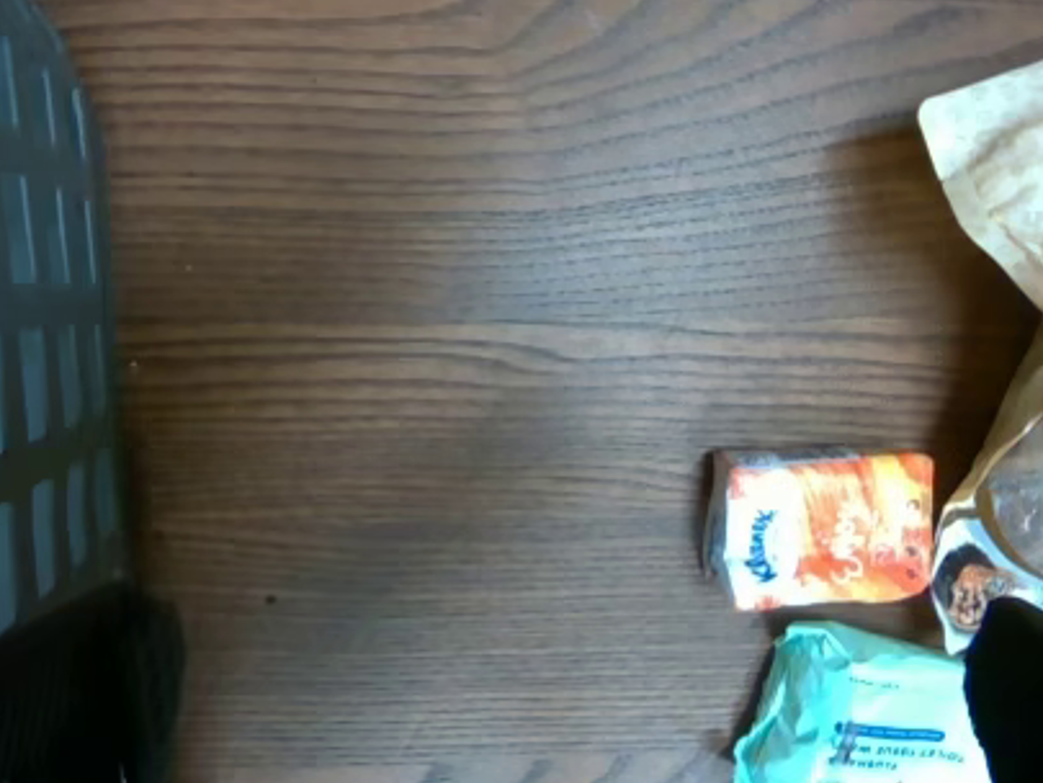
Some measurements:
Q1. Give an estimate of the distance between the snack bag located at (817, 513) and the teal wipes pack located at (858, 735). [centimetres] Format: JSON
A1. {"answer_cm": 8.1}

Q2. How long is the snack bag located at (817, 513) from one end to the other? [centimetres] Format: JSON
A2. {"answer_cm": 7.8}

Q3. How far does the camera sit from the snack bag located at (817, 513)? [centimetres] Format: JSON
A3. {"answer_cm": 29.0}

Q4. teleop here, will the snack bag located at (817, 513) fit between the pads at 3cm open? Format: JSON
A4. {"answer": false}

Q5. Range to the teal wipes pack? [centimetres] Format: JSON
A5. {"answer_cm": 29.4}

